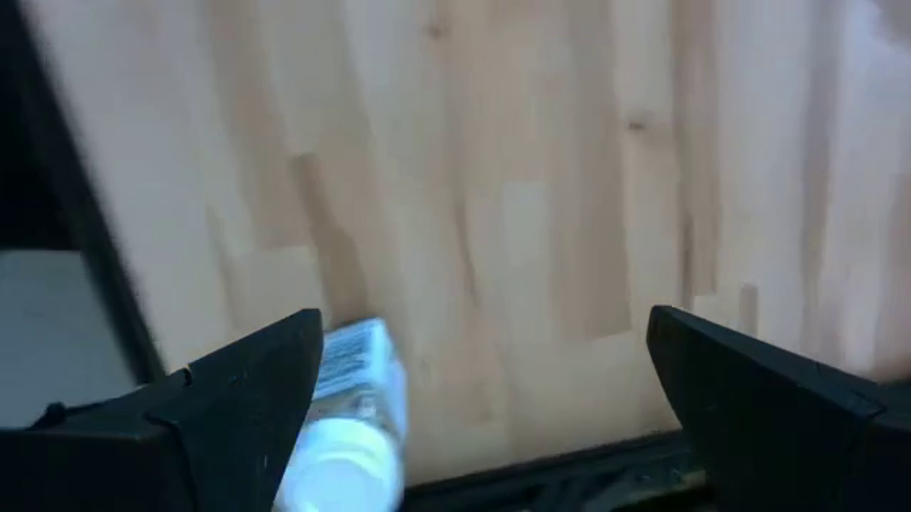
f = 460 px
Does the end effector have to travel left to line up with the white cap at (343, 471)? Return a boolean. True
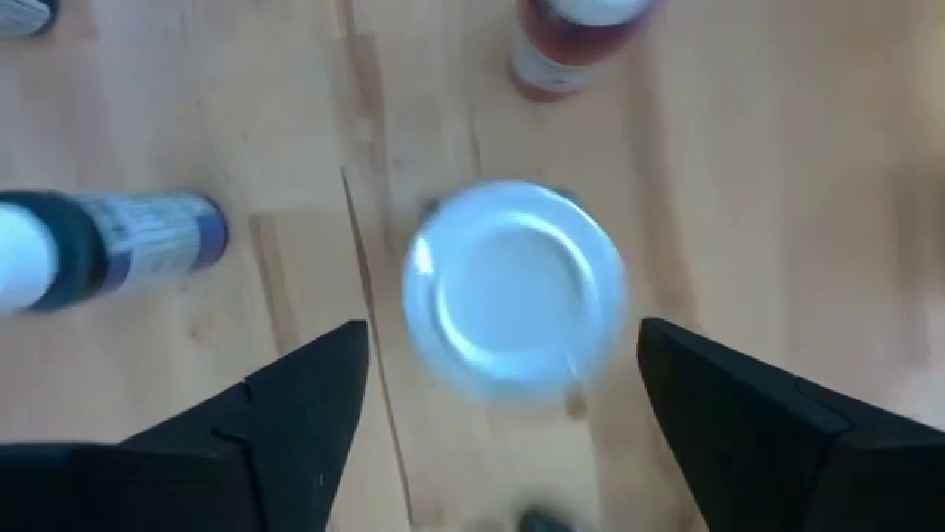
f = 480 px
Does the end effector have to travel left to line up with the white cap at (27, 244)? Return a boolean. True
